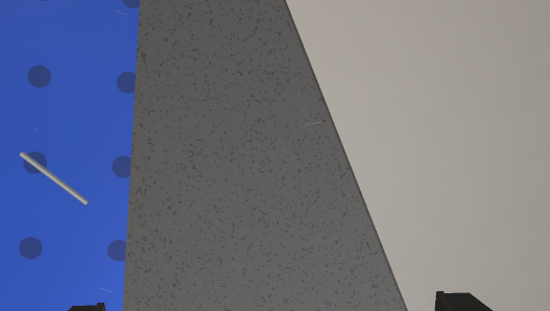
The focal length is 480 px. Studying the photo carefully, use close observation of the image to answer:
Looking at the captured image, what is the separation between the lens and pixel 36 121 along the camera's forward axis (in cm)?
26.1

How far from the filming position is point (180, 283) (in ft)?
0.933

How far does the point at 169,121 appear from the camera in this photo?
0.274 meters

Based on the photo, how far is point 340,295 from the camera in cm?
30.1

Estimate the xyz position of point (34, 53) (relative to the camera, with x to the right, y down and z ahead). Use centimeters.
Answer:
(-13.5, -5.7, 25.8)

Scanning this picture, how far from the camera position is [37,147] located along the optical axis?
263mm

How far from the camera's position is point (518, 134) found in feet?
3.841

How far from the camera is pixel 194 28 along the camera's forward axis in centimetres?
27.0

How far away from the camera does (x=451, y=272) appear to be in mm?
1179

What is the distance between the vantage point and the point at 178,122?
0.901 ft
